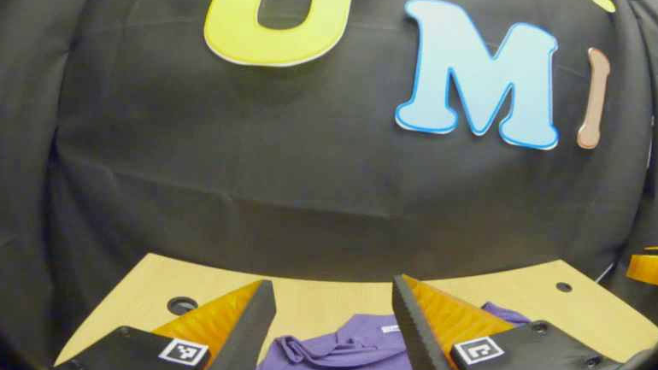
<question>Please compare the surface at (x=413, y=216) and the surface at (x=141, y=316) and say which is nearer to the camera.
A) the surface at (x=413, y=216)
B) the surface at (x=141, y=316)</question>
<answer>B</answer>
<question>Need depth of the surface at (x=293, y=287) from the camera.
A) 14.7 cm
B) 28.3 cm
C) 104.9 cm
D) 54.5 cm</question>
<answer>D</answer>
<question>Please report the distance between the lens and the surface at (x=274, y=240).
A) 109.7 cm
B) 56.7 cm</question>
<answer>B</answer>
<question>Next, the distance between the surface at (x=293, y=287) and the surface at (x=312, y=172).
A) 28.2 cm
B) 39.8 cm
C) 20.0 cm</question>
<answer>A</answer>
<question>I'd like the distance from the camera to the surface at (x=196, y=272).
A) 52.4 cm
B) 83.8 cm
C) 134.0 cm
D) 214.2 cm</question>
<answer>A</answer>
<question>How far is the surface at (x=312, y=172) from me, looking through this camera?
A) 102.3 cm
B) 27.2 cm
C) 52.8 cm
D) 14.0 cm</question>
<answer>C</answer>
<question>Checking: how far is the surface at (x=525, y=53) from my camera right now?
A) 43.2 cm
B) 28.5 cm</question>
<answer>A</answer>
